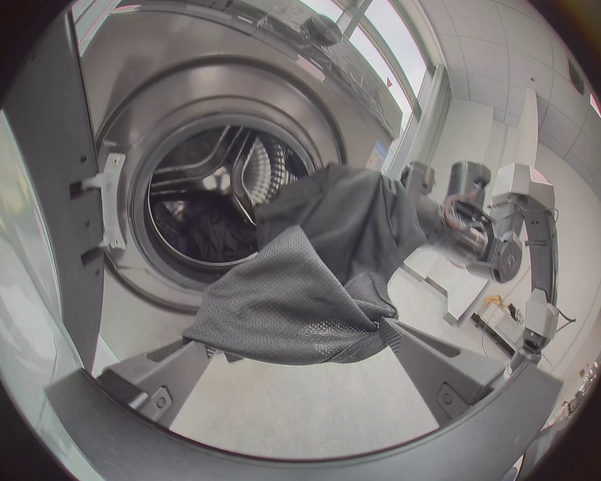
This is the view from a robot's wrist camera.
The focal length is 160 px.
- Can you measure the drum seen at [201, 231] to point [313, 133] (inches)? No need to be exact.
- 12 in
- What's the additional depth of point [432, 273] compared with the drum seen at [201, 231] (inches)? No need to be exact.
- 66 in
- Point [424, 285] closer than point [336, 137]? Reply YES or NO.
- NO
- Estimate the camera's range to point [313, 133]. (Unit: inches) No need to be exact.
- 9 in
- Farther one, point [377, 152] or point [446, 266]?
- Point [446, 266]
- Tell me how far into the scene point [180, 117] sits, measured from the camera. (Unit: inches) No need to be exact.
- 5 in
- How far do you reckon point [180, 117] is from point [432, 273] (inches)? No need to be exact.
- 114 in
